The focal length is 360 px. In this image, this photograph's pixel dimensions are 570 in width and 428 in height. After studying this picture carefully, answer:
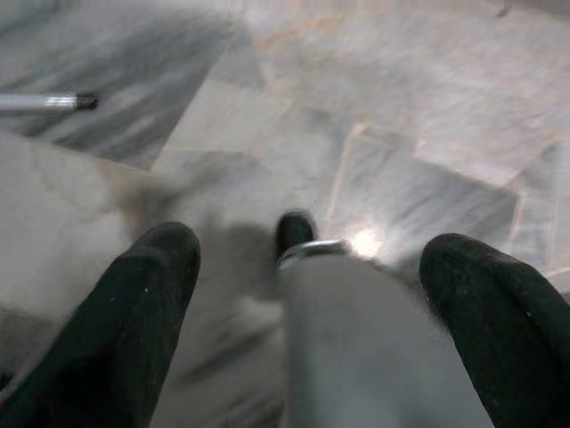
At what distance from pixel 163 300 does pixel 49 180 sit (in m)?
0.679

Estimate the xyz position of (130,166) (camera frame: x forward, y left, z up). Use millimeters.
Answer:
(625, 274, 83)

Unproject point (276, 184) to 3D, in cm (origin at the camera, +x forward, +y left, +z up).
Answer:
(62.4, 2.1, 5.2)

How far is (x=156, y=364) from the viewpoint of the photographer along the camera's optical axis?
0.235ft

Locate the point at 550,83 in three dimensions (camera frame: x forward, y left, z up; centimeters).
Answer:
(63.8, -46.6, 23.3)

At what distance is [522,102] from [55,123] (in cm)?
82.1

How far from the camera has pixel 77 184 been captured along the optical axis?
24.57 inches

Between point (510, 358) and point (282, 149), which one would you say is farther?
point (282, 149)

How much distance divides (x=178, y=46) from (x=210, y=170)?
0.226 meters

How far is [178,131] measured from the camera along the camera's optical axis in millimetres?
626

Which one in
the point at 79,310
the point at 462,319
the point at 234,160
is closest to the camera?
the point at 79,310

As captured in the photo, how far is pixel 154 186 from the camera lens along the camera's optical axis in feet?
2.047

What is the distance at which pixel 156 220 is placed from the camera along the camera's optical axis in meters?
0.623

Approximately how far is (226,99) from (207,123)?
54mm

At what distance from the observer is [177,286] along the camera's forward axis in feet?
0.269

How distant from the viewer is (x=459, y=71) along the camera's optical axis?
25.02 inches

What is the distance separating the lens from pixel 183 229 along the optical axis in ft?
0.322

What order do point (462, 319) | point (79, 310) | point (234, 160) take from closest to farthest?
1. point (79, 310)
2. point (462, 319)
3. point (234, 160)

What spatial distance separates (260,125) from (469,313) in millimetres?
581

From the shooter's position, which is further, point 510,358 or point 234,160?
point 234,160

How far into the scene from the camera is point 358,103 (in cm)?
63.0

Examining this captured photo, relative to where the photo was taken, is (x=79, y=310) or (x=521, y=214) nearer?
(x=79, y=310)

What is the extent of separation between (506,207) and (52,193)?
2.601 ft
